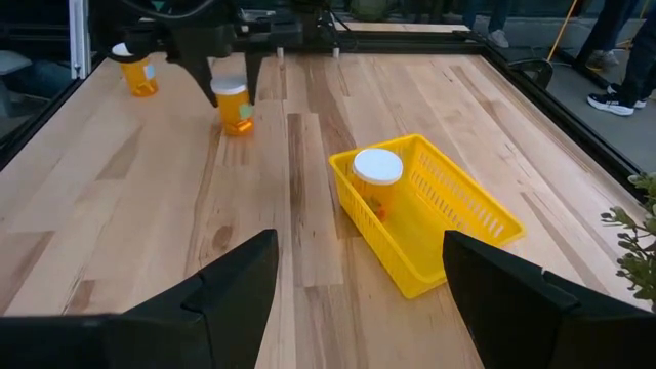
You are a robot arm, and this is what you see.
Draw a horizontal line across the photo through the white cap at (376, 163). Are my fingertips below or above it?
Below.

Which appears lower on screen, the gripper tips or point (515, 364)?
Point (515, 364).

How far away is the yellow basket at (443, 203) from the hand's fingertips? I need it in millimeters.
259 mm.

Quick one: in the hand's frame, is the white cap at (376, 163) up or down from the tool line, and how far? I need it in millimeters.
Down: 32 mm.

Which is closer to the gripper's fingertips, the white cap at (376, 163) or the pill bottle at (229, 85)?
The white cap.

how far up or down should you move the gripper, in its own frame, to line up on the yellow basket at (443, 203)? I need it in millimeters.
Down: 83 mm.

